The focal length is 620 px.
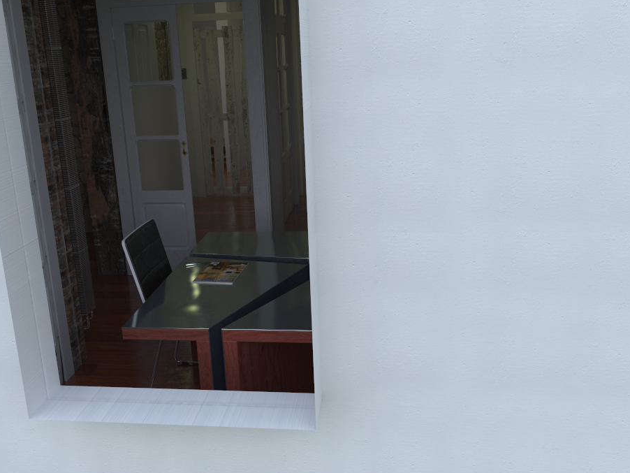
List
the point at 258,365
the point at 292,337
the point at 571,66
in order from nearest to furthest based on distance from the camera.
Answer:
the point at 571,66 < the point at 292,337 < the point at 258,365

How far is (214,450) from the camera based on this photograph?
225cm

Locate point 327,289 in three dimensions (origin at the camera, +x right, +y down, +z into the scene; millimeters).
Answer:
(39, 171, 2017)

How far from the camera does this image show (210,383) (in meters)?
2.78

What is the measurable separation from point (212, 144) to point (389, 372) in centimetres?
889

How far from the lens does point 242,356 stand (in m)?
2.75

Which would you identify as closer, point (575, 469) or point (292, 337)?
point (575, 469)

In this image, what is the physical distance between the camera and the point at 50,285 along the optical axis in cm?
344

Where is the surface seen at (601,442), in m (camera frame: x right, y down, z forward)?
(0.93, 0.67, 2.08)

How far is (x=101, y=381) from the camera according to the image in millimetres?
3598

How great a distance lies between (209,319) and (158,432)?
2.09ft

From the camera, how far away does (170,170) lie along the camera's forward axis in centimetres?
498

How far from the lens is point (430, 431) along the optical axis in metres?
2.13

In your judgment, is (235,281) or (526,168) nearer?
(526,168)

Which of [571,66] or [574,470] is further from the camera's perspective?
[574,470]

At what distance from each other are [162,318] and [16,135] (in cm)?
115

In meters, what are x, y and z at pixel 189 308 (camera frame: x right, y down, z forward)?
(-0.59, 0.34, 2.91)

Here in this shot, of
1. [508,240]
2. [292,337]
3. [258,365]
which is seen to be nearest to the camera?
[508,240]

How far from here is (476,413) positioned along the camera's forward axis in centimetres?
210

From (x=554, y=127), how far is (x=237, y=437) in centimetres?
148

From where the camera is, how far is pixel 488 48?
5.73ft

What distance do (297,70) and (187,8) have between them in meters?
1.51

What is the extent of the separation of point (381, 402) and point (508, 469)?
0.48m
